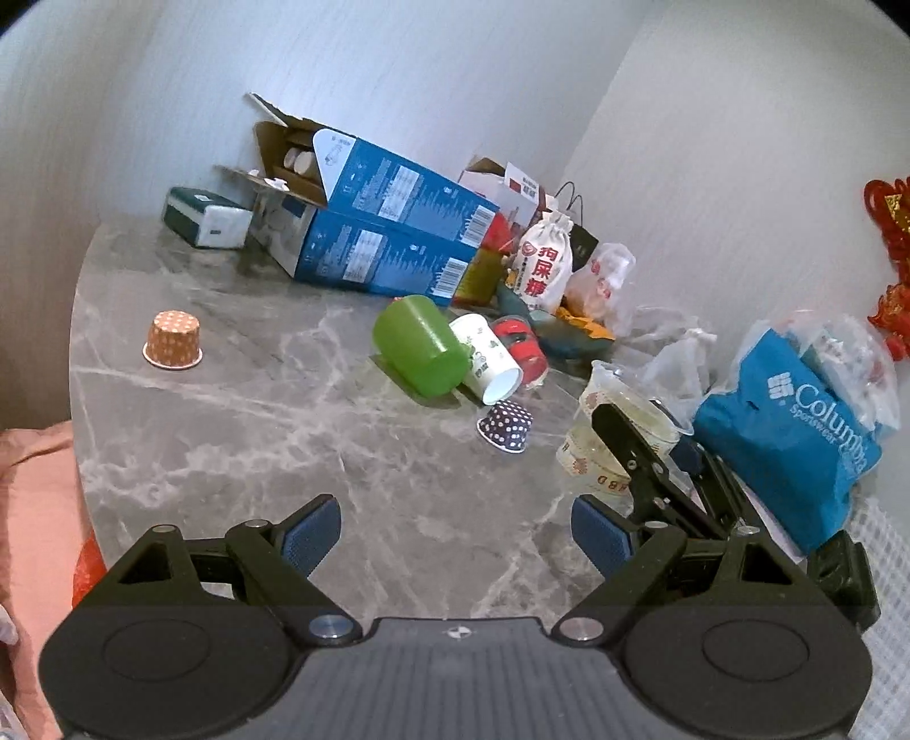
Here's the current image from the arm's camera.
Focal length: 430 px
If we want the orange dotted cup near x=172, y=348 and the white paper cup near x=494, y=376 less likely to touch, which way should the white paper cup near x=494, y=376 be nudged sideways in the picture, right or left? right
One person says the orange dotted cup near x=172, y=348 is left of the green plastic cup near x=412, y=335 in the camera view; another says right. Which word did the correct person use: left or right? left
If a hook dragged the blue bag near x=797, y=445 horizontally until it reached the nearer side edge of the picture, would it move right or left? right
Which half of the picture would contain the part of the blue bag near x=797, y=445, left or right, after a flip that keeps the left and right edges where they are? right
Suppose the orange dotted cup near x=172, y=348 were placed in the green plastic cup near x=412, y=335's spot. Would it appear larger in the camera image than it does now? no
